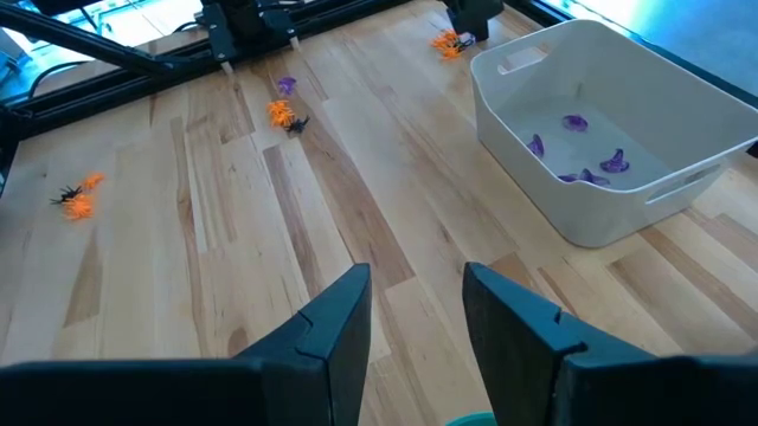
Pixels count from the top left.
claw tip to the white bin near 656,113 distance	0.340 metres
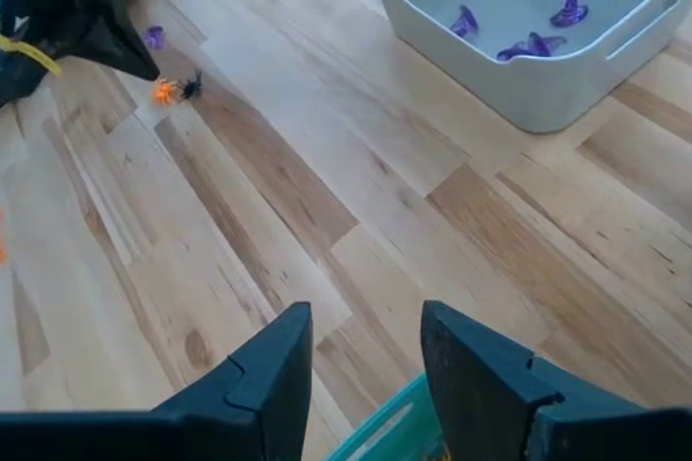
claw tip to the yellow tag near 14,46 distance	0.339 metres
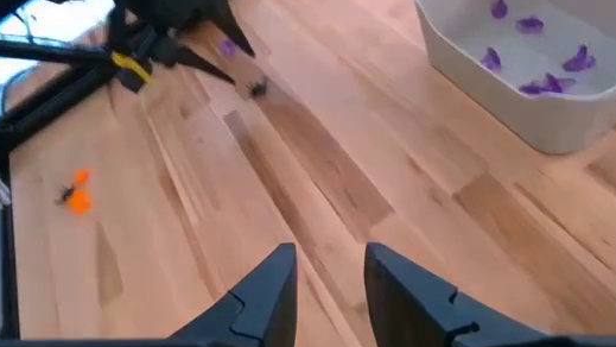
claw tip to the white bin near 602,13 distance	0.394 metres
